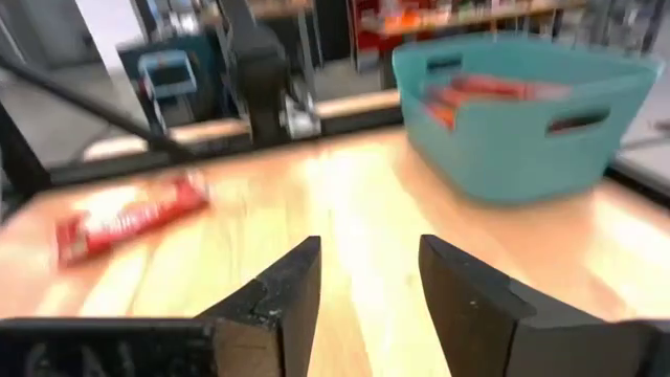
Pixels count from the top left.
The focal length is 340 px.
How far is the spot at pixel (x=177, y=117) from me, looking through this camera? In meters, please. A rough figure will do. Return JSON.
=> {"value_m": 2.52}
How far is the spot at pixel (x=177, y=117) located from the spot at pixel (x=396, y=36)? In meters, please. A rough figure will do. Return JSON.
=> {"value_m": 1.90}
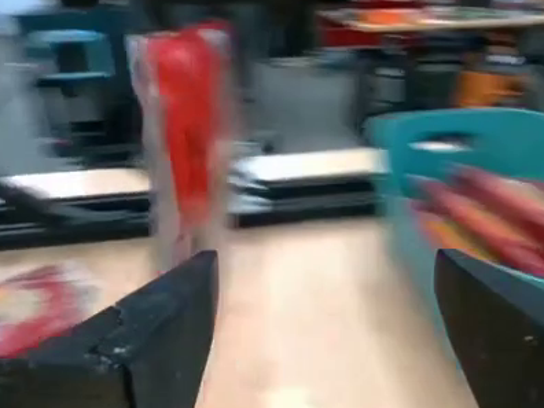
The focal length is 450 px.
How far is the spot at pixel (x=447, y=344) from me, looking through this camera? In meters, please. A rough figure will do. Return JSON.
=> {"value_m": 0.34}
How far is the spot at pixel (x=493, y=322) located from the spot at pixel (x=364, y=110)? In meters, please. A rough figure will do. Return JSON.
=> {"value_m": 2.84}
